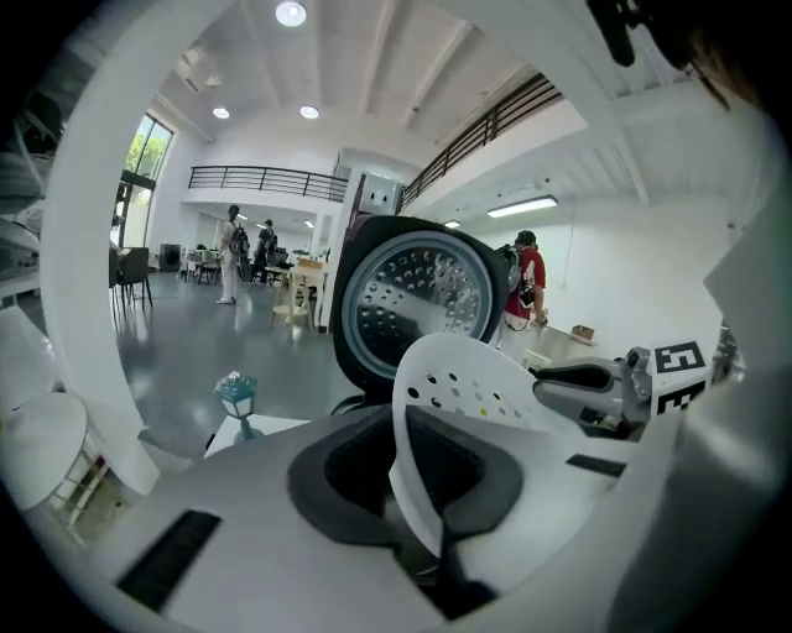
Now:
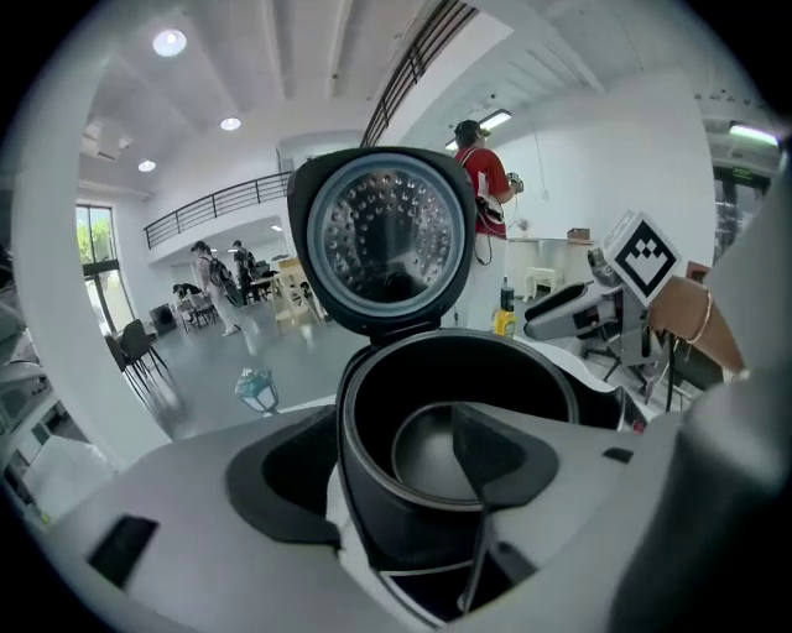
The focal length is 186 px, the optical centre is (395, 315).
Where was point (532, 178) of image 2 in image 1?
[556, 267]
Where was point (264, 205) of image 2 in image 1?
[306, 199]
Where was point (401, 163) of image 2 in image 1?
[455, 247]
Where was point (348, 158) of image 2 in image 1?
[412, 228]
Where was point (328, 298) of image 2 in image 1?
[343, 345]
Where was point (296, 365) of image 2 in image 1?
[273, 362]
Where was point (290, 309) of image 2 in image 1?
[290, 307]
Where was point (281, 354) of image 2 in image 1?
[264, 344]
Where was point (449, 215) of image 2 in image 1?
[479, 307]
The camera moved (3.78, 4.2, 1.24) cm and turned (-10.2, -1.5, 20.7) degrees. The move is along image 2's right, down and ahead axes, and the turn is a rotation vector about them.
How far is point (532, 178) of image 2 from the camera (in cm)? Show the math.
In image 1: (556, 267)
Lens distortion: too large to triangulate
Estimated depth ≈ 177.2 cm
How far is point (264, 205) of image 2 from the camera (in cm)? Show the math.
In image 1: (306, 199)
Lens distortion: too large to triangulate
Estimated depth ≈ 406.8 cm
